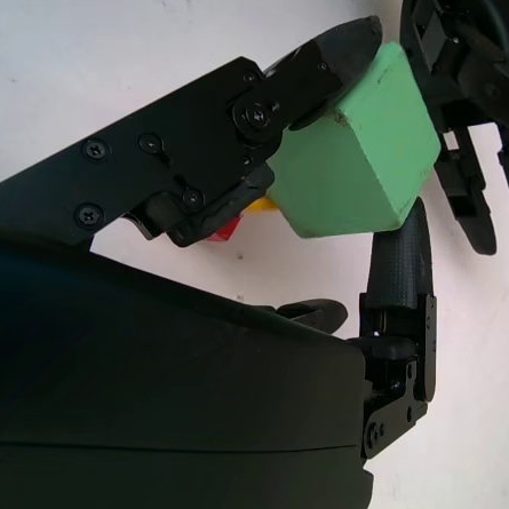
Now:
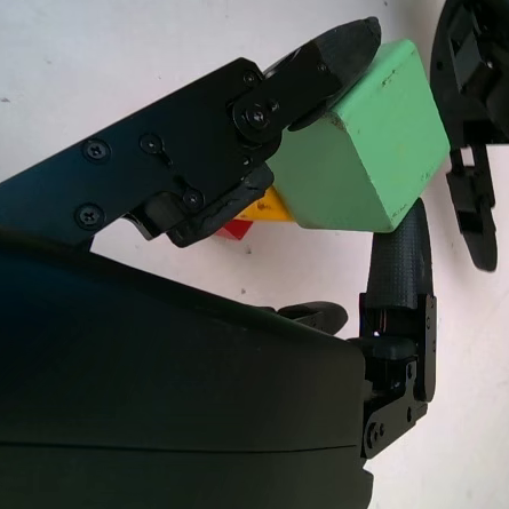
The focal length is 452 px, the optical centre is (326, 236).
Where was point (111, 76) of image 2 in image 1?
[80, 90]
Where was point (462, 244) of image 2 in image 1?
[461, 231]
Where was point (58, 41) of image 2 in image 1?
[23, 60]
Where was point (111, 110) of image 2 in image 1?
[83, 124]
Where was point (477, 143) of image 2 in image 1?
[459, 126]
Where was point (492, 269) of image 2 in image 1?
[492, 252]
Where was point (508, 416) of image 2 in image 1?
out of view
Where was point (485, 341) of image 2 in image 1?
[498, 329]
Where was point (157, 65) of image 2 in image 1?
[125, 77]
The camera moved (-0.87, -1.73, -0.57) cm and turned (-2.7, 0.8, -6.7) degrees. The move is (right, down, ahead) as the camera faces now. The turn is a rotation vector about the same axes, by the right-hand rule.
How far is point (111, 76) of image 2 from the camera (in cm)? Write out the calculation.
Match in image 1: (80, 90)
Lens distortion: small
With the camera's turn undone = (80, 90) rotated by (2.7, -0.8, 6.7) degrees = (88, 36)
Parallax in y = 36 − 76 = -40 px
Pixels from centre = 36 − 236 = -200 px
Depth = (focal length × move down − pixels from centre × move ahead) ÷ parallax = (452 × (-1.73) − (-200) × (-0.57)) ÷ (-40) = (-781.96 − 114) ÷ (-40) = -895.96 ÷ (-40) = 22.4 cm
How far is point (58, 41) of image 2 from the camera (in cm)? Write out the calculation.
Match in image 1: (23, 60)
Lens distortion: small
With the camera's turn undone = (23, 60) rotated by (2.7, -0.8, 6.7) degrees = (32, -3)
Parallax in y = -3 − 41 = -44 px
Pixels from centre = -3 − 236 = -239 px
Depth = (focal length × move down − pixels from centre × move ahead) ÷ parallax = (452 × (-1.73) − (-239) × (-0.57)) ÷ (-44) = (-781.96 − 136.23) ÷ (-44) = -918.19 ÷ (-44) = 20.9 cm
